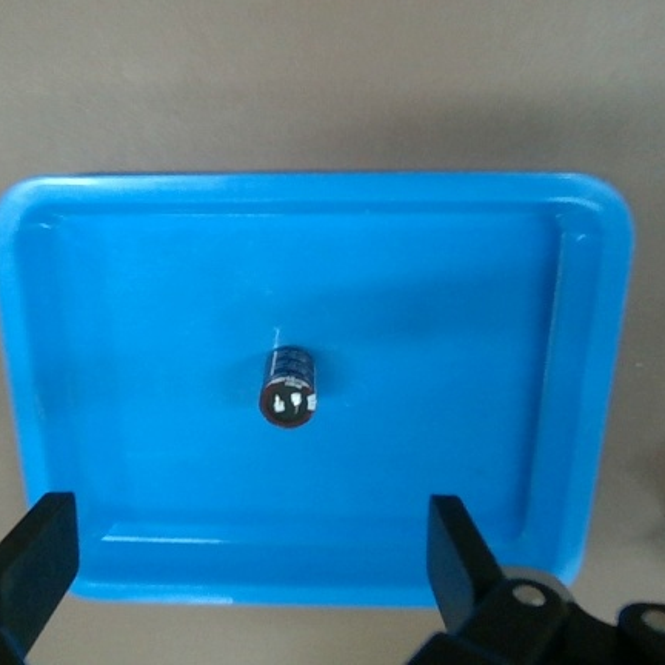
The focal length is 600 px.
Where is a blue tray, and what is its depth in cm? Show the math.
Position in the image: (454, 302)
Opposite edges: (11, 390), (608, 390)
Span in pixels = 608 − 11 = 597 px
Real span ≈ 33.4 cm
Depth = focal length × real span ÷ span in pixels = 600 × 33.4 ÷ 597 = 33.6 cm
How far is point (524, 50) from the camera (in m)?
0.307
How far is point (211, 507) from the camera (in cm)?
38.6
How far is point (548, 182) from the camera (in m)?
0.294
